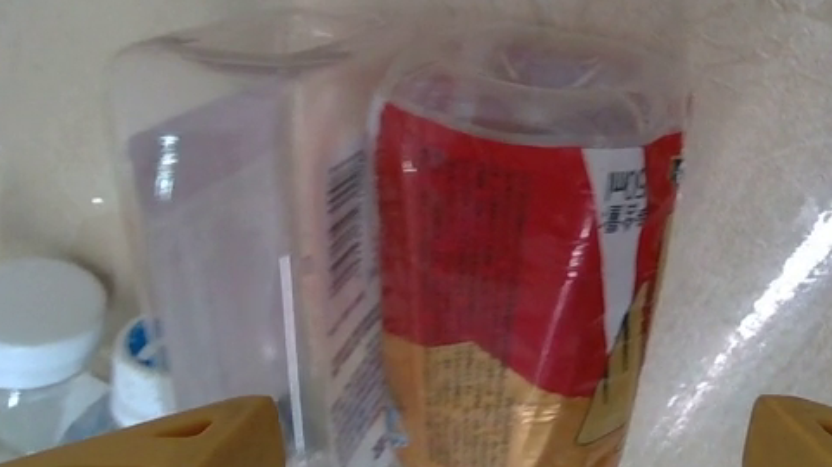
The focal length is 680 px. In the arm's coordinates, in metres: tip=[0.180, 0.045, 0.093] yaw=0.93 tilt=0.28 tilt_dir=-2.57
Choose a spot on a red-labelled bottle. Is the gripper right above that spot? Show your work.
Red-labelled bottle: at (514, 256)
Where the gripper would land: (555, 325)
Error right in the image: about -0.008 m
Error up in the image: about 0.012 m
Image right, in the arm's axes = (cos(yaw), sin(yaw)) = (cos(0.93), sin(0.93)) = (0.598, 0.802)
Image up, in the arm's axes = (-sin(yaw), cos(yaw)) = (-0.802, 0.598)
Move = error right * image right + error up * image up = -0.008 * (0.598, 0.802) + 0.012 * (-0.802, 0.598) = (-0.014, 0.001) m
Target = tip + move = (0.180, 0.045) + (-0.014, 0.001) = (0.166, 0.046) m
Length of the move = sqrt((-0.014)^2 + 0.001^2) = 0.014 m
Lined up (within 0.02 m)? 0.014 < 0.02, so yes
